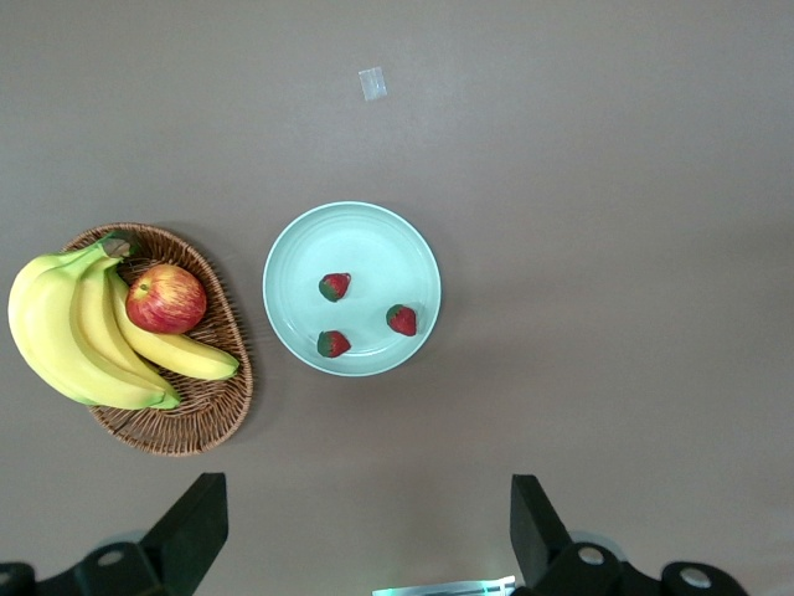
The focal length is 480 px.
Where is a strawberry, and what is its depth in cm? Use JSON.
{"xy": [331, 344], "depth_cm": 54.4}
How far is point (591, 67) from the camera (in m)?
0.499
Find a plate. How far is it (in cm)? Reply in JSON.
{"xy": [365, 241], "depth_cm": 54.0}
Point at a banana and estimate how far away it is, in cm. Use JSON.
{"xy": [180, 354], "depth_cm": 52.8}
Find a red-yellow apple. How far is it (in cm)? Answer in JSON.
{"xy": [166, 298], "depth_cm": 48.6}
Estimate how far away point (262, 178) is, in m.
0.531
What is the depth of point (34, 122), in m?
0.521
